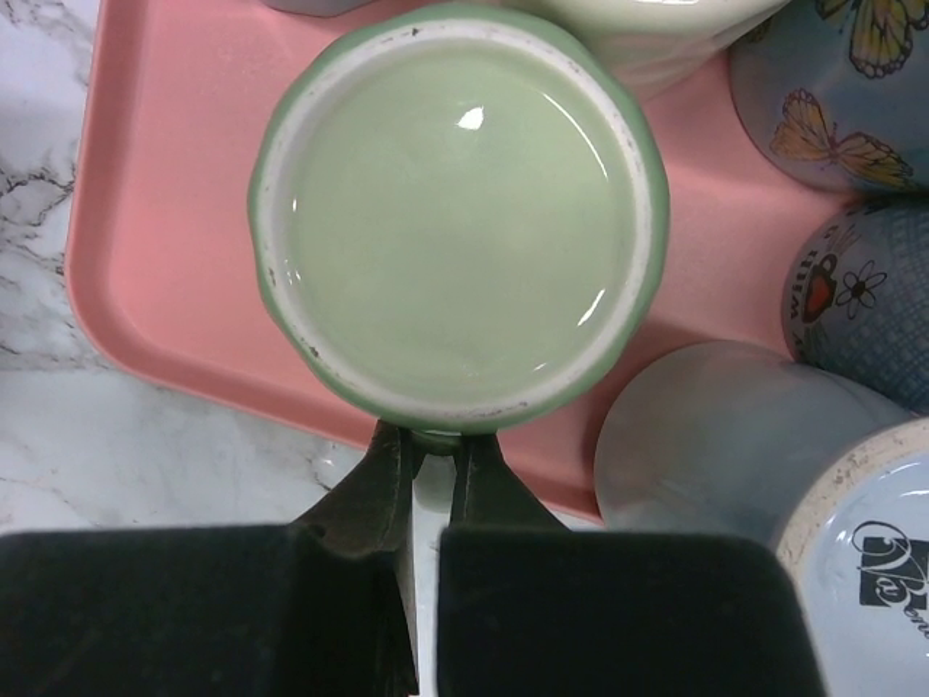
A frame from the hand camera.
The left-right offset of the pink tray seen at <192, 76> with respect to the end effector is 8.3 cm left.
Moving straight along its axis, the tool tip reaches the level of the pink tray seen at <192, 76> after 10.6 cm.
